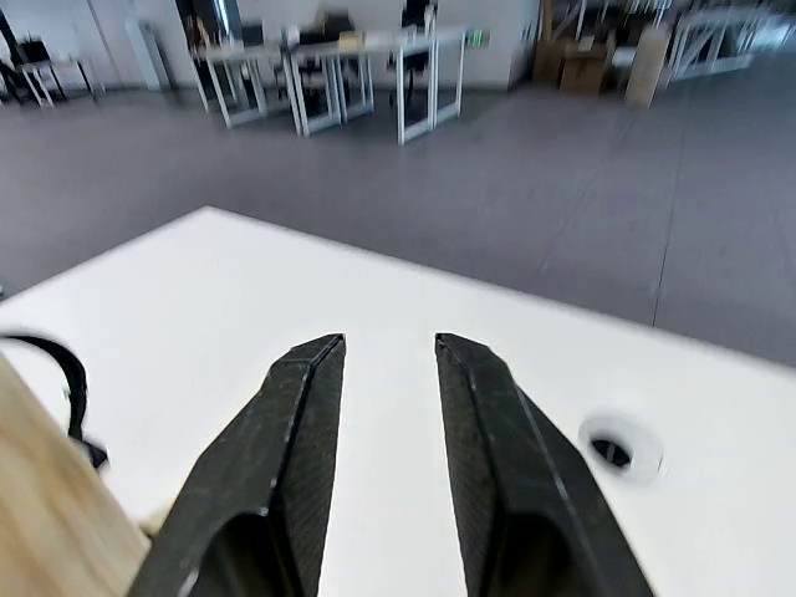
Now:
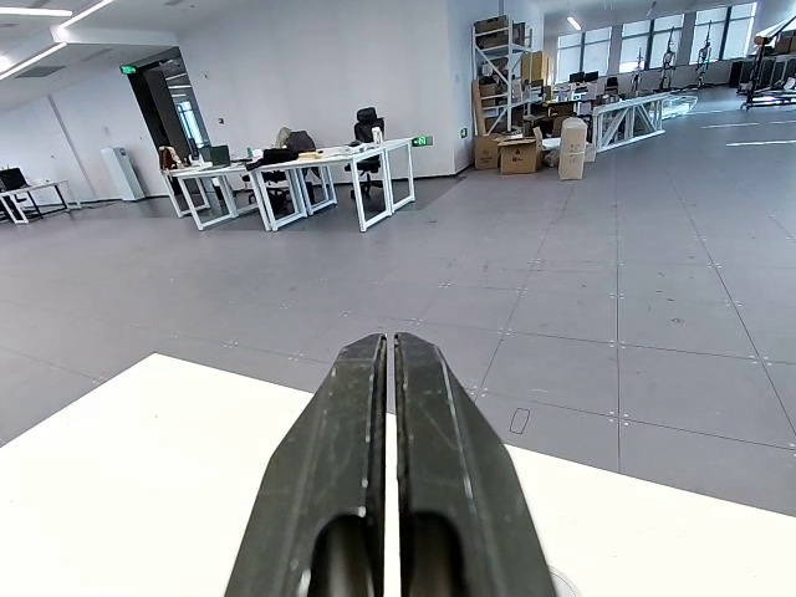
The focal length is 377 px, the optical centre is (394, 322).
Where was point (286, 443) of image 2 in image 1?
on the gripper
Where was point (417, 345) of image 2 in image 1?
on the gripper
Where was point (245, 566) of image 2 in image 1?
on the gripper
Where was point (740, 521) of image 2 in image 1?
out of view
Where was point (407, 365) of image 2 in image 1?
on the gripper
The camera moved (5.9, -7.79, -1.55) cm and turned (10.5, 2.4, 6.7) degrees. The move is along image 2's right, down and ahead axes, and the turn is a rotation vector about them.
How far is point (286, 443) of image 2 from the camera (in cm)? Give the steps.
In image 1: it moves with the camera, so can't triangulate
Estimated depth ≈ 6.3 cm
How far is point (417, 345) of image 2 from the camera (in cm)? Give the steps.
In image 1: it moves with the camera, so can't triangulate
Estimated depth ≈ 8.3 cm
